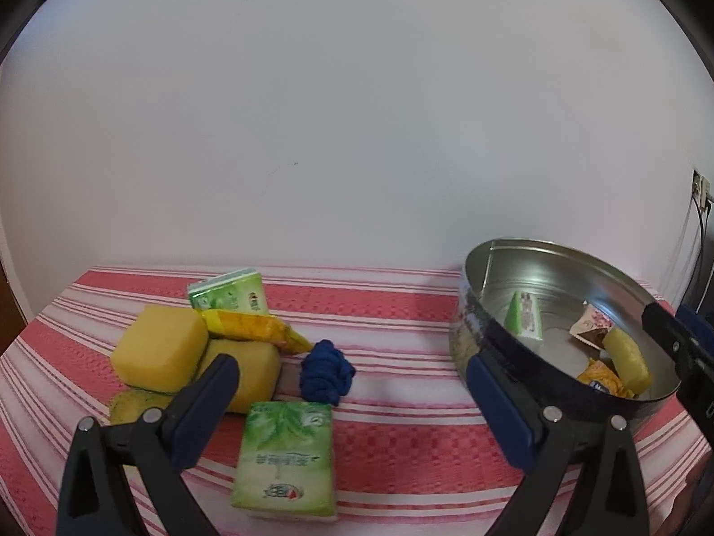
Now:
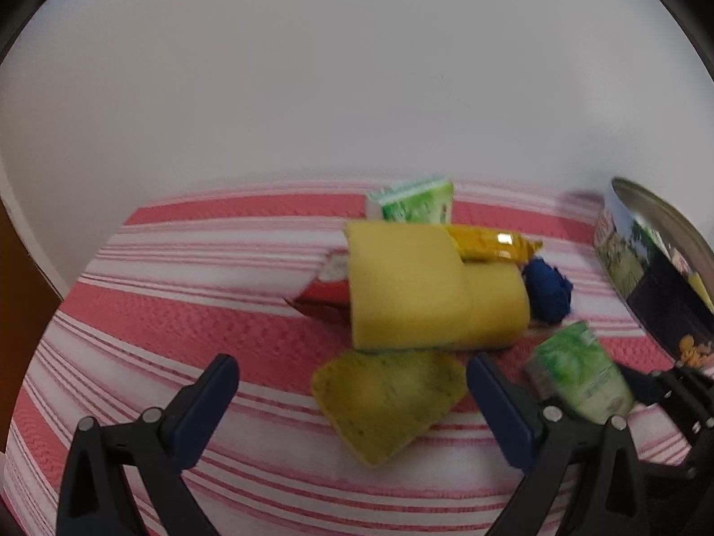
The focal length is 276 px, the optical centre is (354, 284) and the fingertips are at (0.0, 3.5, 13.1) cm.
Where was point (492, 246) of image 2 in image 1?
[247, 327]
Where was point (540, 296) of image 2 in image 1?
[307, 378]
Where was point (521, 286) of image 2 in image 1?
[270, 363]
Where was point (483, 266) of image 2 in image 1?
[239, 343]
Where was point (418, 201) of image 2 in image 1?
[221, 291]
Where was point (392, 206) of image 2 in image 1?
[197, 295]
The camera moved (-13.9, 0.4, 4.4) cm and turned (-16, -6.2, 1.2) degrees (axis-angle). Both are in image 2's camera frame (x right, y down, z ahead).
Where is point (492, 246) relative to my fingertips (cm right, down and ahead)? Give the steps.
Match in image 1: (247, 327)
Lens distortion: too large to triangulate
Depth by eye ≈ 15.7 cm
Right of the camera ≈ 8.7 cm
Down from the camera ≈ -2.4 cm
From the fingertips = (right, down, depth) - fingertips = (8.7, -2.4, 15.7) - (0.0, 3.5, 13.1) = (8.7, -5.9, 2.6) cm
Between the fingers? no
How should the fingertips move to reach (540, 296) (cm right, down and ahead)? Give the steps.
Match in image 1: (307, 378)
Lens distortion: too large to triangulate
Depth by eye ≈ 15.8 cm
Right of the camera ≈ 12.7 cm
Down from the camera ≈ 0.8 cm
From the fingertips = (right, down, depth) - fingertips = (12.7, 0.8, 15.8) - (0.0, 3.5, 13.1) = (12.7, -2.7, 2.7) cm
Between the fingers? no
